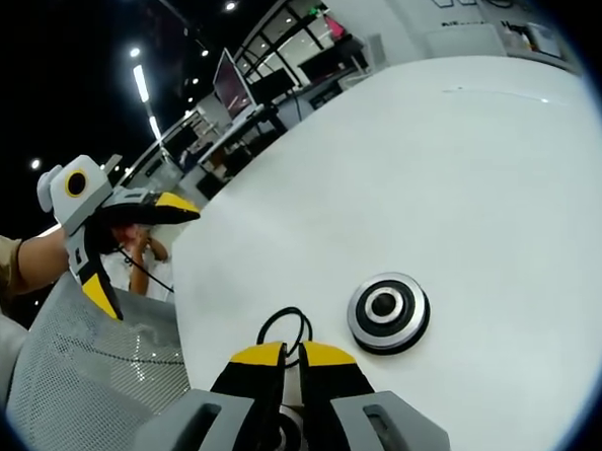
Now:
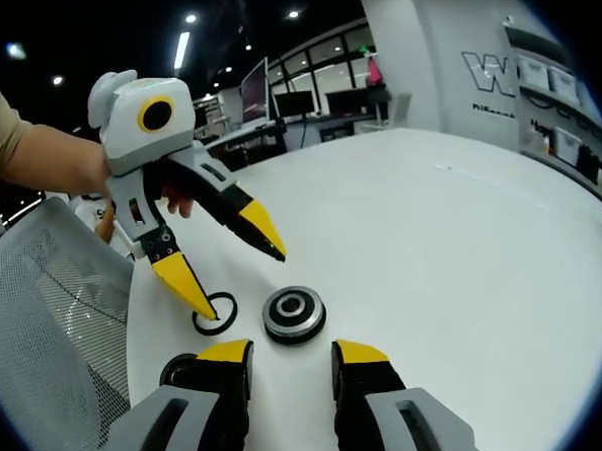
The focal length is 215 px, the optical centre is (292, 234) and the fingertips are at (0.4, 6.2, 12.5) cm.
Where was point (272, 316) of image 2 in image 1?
[361, 325]
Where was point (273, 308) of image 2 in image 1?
[360, 315]
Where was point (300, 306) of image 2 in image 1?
[397, 304]
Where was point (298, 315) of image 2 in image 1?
[396, 318]
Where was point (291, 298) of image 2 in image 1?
[380, 295]
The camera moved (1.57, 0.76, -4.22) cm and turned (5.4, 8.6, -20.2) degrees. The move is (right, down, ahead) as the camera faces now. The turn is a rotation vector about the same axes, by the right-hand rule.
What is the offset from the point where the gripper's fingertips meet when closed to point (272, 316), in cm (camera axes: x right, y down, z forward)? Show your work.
Match in image 1: (361, 325)
Lens distortion: too large to triangulate
Estimated depth: about 13.7 cm
Right of the camera: about -1.4 cm
Down from the camera: about 5.5 cm
From the fingertips = (right, down, depth) - fingertips = (-1.4, 5.5, 13.7) - (0.4, 6.2, 12.5) = (-1.8, -0.7, 1.2) cm
If I closed now, would that point be between the fingertips? maybe
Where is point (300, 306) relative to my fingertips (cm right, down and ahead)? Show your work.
Match in image 1: (397, 304)
Lens distortion: too large to triangulate
Estimated depth: about 13.7 cm
Right of the camera: about 0.5 cm
Down from the camera: about 4.8 cm
From the fingertips = (right, down, depth) - fingertips = (0.5, 4.8, 13.7) - (0.4, 6.2, 12.5) = (0.1, -1.4, 1.2) cm
If I closed now, would that point be between the fingertips? maybe
